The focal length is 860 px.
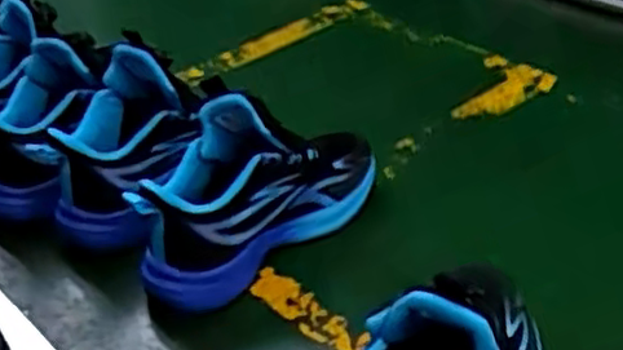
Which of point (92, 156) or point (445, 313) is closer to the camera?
point (445, 313)

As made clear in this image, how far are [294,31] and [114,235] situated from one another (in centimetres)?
48.6

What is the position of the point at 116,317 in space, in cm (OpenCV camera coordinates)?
(-15.8, 11.5, 68.1)

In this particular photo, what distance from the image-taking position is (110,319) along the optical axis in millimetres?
679

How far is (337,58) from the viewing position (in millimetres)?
1096

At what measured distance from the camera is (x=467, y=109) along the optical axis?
0.917m

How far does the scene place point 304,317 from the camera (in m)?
0.670

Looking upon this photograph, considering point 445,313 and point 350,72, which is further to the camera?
point 350,72

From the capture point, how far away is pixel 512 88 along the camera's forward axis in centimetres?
94.0

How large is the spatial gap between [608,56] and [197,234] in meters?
0.740

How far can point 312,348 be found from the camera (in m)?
0.637

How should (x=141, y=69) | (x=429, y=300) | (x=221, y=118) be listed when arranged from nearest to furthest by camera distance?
(x=429, y=300) → (x=221, y=118) → (x=141, y=69)

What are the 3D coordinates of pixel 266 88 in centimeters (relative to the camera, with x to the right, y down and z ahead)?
(-5.8, -11.2, 111.0)

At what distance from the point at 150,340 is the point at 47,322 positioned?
0.091m

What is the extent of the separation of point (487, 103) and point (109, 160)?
1.374 ft

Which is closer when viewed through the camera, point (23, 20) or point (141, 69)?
point (141, 69)

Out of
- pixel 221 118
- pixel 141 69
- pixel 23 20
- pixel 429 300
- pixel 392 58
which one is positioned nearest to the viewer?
pixel 429 300

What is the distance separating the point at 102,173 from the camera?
27.95 inches

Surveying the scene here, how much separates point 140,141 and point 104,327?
16.0 cm

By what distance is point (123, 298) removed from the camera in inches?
27.49

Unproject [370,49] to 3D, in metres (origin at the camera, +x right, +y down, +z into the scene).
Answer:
(0.073, -0.157, 1.093)

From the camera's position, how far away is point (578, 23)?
46.63 inches

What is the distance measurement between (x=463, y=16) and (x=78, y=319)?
2.477ft
